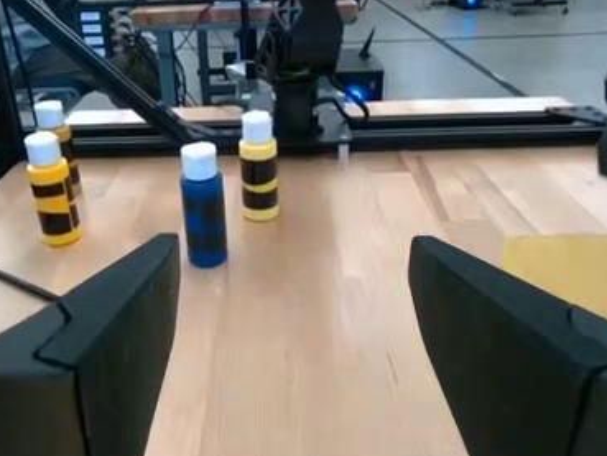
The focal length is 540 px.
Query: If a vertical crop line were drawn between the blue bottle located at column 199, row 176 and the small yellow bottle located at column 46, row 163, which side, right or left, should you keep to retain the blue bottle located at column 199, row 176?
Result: right
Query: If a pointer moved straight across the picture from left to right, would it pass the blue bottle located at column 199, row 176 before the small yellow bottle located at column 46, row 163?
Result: no
